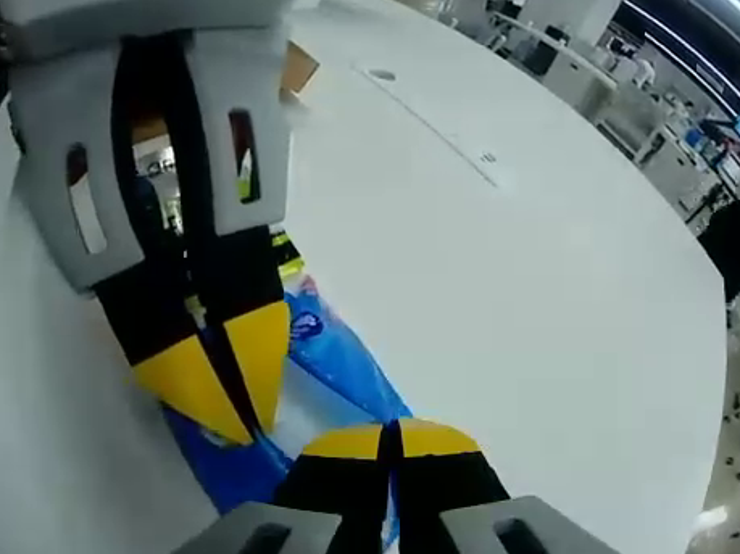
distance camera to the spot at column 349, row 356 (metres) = 0.137
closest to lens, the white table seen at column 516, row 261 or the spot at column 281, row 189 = spot at column 281, row 189
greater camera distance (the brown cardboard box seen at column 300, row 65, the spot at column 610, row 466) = brown cardboard box seen at column 300, row 65
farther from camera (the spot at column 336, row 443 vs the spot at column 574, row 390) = spot at column 574, row 390
